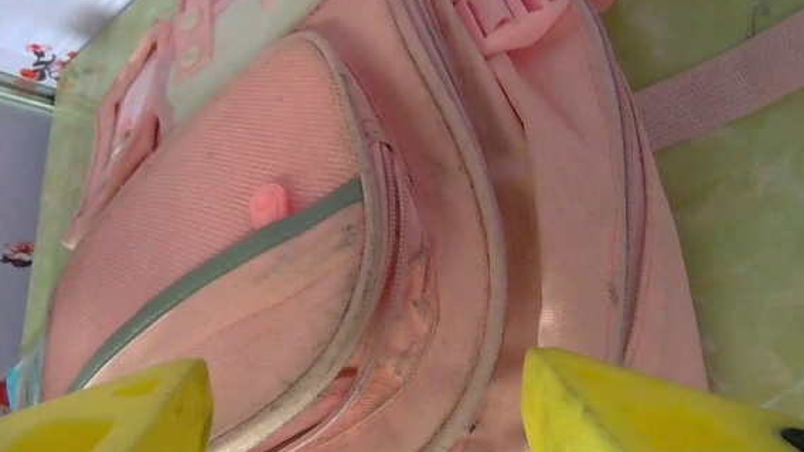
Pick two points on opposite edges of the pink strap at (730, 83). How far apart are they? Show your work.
Physical size ≈ 2.5 cm
Opposite edges: (717, 57), (745, 114)
Apparent size = √((745 - 717)² + (114 - 57)²) = 64 px
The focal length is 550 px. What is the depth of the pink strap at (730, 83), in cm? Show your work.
Distance from the camera = focal length · physical size / apparent size = 550 · 2.5 / 64 = 21.5 cm
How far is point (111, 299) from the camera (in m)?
0.24
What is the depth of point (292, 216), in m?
0.18
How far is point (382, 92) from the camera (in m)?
0.20
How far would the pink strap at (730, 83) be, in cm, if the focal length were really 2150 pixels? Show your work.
Distance from the camera = focal length · physical size / apparent size = 2150 · 2.5 / 64 = 84.0 cm
